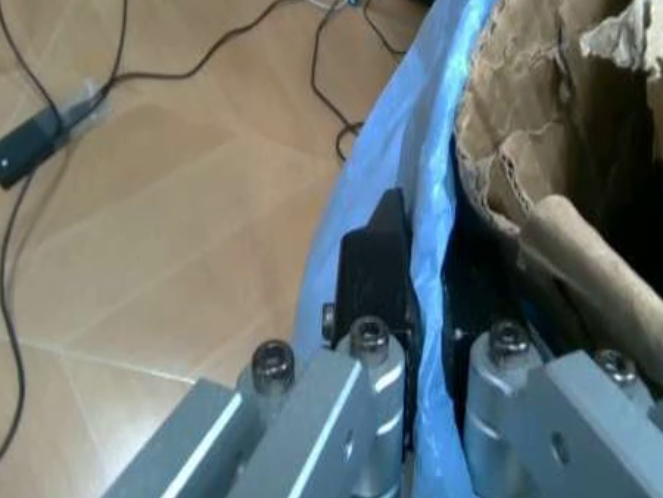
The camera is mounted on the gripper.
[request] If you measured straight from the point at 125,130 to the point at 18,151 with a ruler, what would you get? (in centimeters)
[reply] 17.3 centimeters.
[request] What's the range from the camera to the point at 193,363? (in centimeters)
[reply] 82.0 centimeters.
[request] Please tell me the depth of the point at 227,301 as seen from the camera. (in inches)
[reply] 34.3 inches.
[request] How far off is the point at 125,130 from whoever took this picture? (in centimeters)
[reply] 94.9 centimeters.
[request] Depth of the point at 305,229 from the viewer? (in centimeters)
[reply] 95.6 centimeters.
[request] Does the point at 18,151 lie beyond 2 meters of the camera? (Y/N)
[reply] N.
